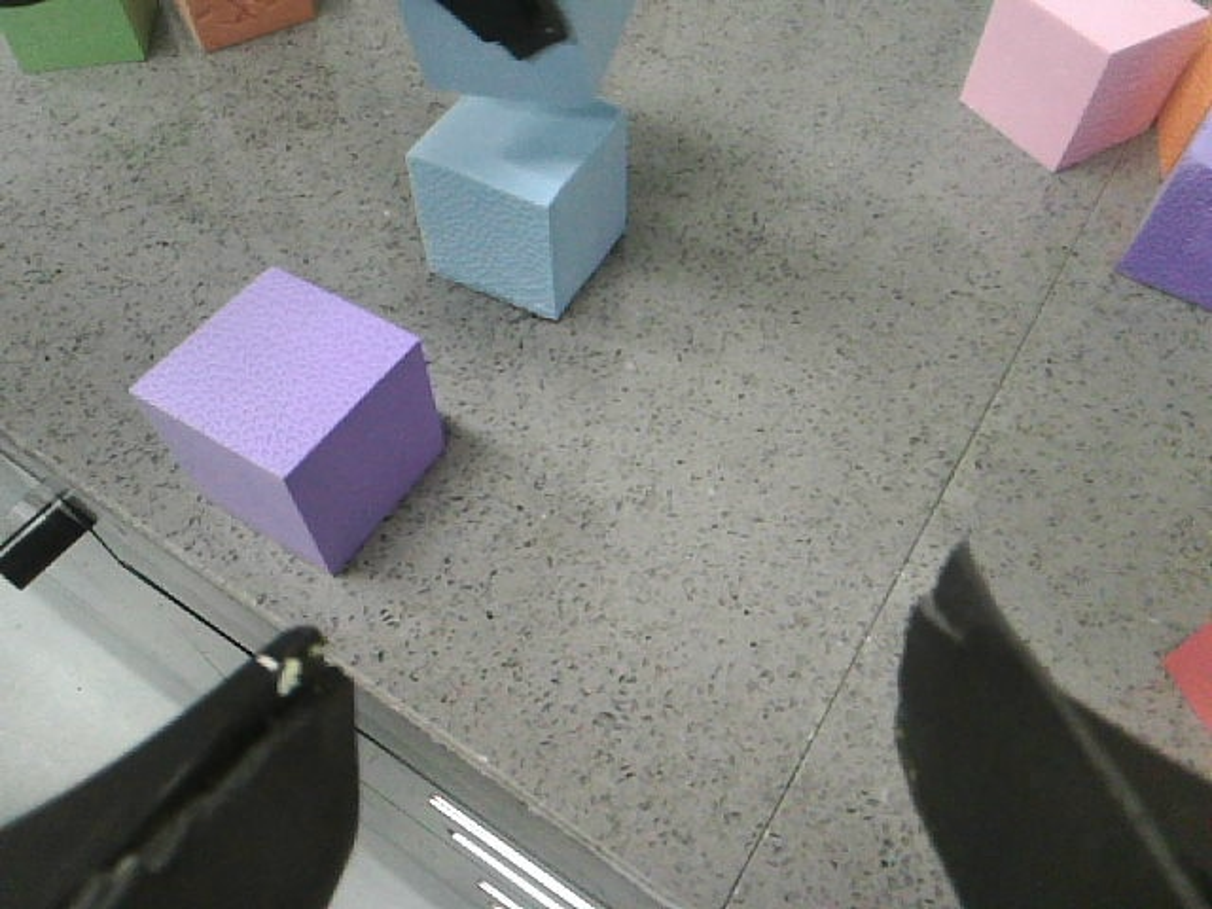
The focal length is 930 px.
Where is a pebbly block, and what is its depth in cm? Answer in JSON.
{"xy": [519, 184], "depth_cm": 32.5}
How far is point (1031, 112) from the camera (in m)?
0.41
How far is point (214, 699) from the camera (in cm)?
9.4
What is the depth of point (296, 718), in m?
0.10
